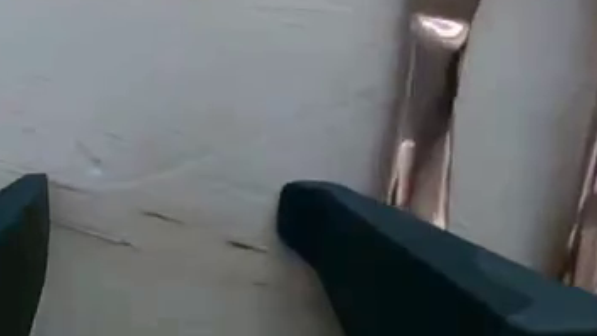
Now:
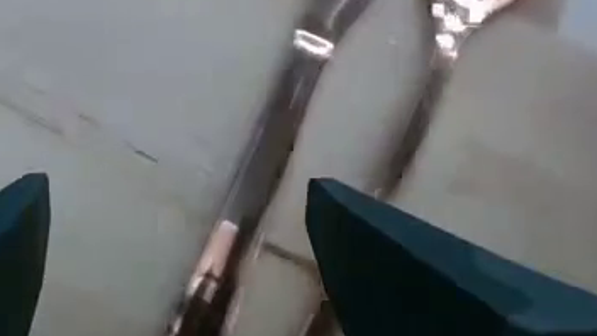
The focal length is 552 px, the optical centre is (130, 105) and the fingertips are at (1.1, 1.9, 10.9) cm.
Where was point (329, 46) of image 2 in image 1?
[460, 27]
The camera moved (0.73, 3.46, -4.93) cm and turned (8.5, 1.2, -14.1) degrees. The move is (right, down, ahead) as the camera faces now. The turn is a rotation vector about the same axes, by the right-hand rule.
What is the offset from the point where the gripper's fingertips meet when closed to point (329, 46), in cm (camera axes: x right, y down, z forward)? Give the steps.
Match in image 1: (460, 27)
Lens distortion: small
With the camera's turn undone = (460, 27) rotated by (-8.5, -1.2, 14.1) degrees = (444, 189)
Parallax in y = 189 − 46 = 143 px
Pixels from centre = 189 − 105 = 84 px
Depth = (focal length × move down − pixels from centre × move ahead) ÷ parallax = (552 × 3.46 − 84 × (-4.93)) ÷ 143 = (1909.92 − (-414.12)) ÷ 143 = 2324.04 ÷ 143 = 16.3 cm
Right of the camera = (x − centre x) × depth ÷ focal length = (329 − 130) × 16.3 ÷ 552 = 5.9 cm
Down from the camera = (y − centre y) × depth ÷ focal length = (46 − 105) × 16.3 ÷ 552 = -1.7 cm
From the fingertips = (right, down, depth) − fingertips = (5.9, -1.7, 16.3) − (1.1, 1.9, 10.9) = (4.8, -3.6, 5.4) cm
If I closed now, would that point be between the fingertips? no
